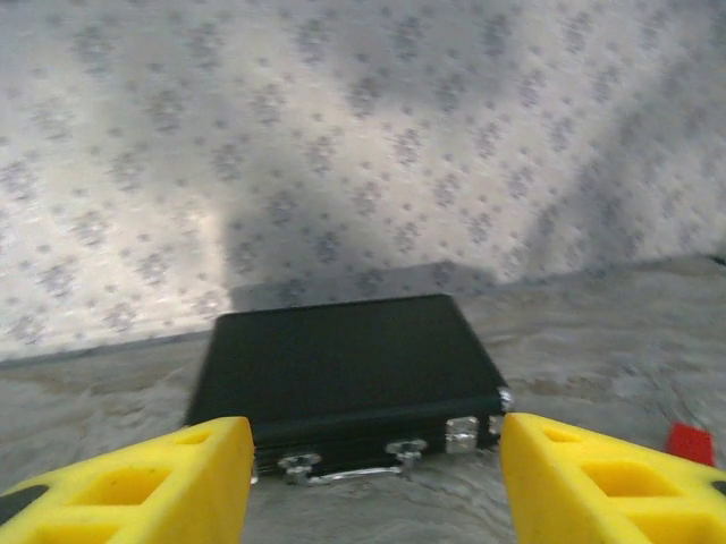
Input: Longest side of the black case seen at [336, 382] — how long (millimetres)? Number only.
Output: 289
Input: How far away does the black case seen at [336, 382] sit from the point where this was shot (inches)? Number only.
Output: 16.7
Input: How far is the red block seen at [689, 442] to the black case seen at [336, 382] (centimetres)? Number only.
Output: 32.1
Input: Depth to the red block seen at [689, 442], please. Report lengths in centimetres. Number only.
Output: 39.1
